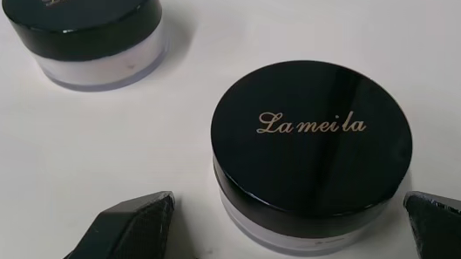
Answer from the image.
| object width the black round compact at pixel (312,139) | 5.0 cm |
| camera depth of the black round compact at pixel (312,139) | 8.8 cm |
